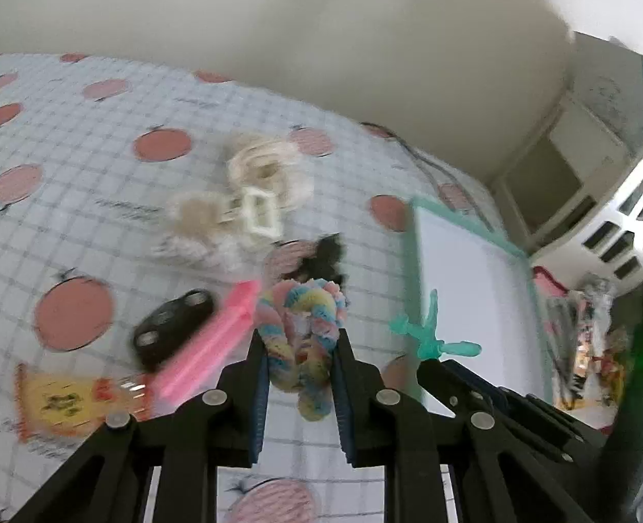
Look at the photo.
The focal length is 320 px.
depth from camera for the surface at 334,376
10.2 centimeters

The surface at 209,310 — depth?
20.4 centimeters

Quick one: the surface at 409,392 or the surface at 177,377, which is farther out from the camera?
the surface at 409,392

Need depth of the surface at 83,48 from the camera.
40.3 centimeters

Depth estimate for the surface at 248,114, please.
39.9 centimeters

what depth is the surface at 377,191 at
40.5 centimeters

